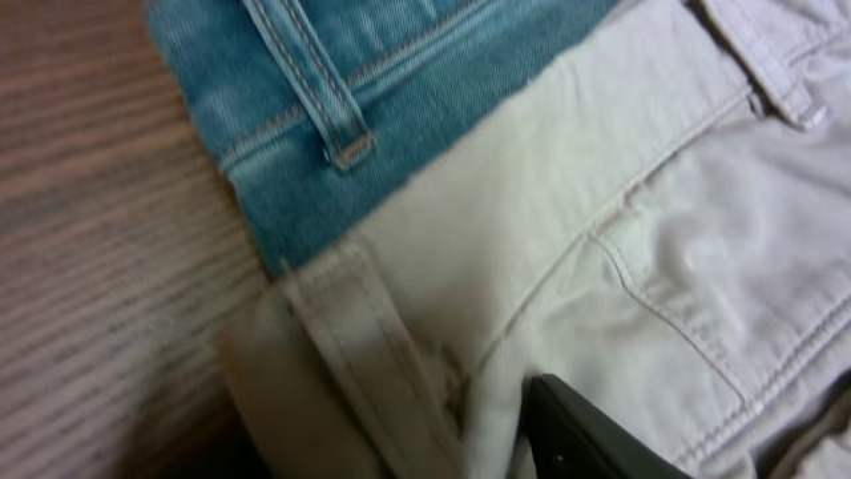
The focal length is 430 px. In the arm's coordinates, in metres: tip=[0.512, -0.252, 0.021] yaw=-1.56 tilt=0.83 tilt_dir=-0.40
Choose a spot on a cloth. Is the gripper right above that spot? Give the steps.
Cloth: pixel (607, 252)
Where the gripper would land: (420, 396)
Offset right in the image ≈ 0.043 m
Offset up in the image ≈ 0.034 m
Image right, in the arm's axes = (cos(yaw), sin(yaw)) = (cos(-1.56), sin(-1.56)) = (0.011, -1.000)
Image up, in the arm's axes = (-sin(yaw), cos(yaw)) = (1.000, 0.011)
Move = offset right · image right + offset up · image up = 0.043 · (0.011, -1.000) + 0.034 · (1.000, 0.011) = (0.034, -0.043) m
Goal = tip + move = (0.512, -0.252) + (0.034, -0.043) = (0.546, -0.295) m
Length of the move = √(0.034² + (-0.043)²) = 0.055 m
Lined up (within 0.02 m)? 0.055 ≥ 0.02, so no
